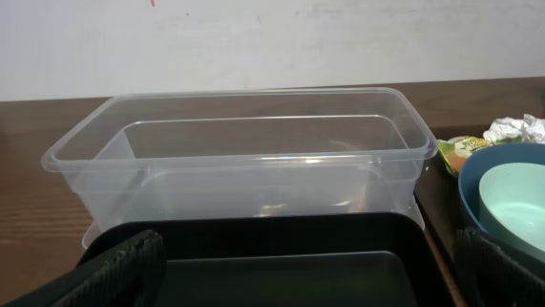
To keep the white tissue @ (537,130) in view, which half of the photo should you cover, the left or right?

left

If the white tissue @ (537,130) gets towed away from the middle of the image, which side goes last, left or right?

left

Hit the bowl @ (544,206) sideways toward the farthest side edge of the frame. Which way is that, left or right?

left

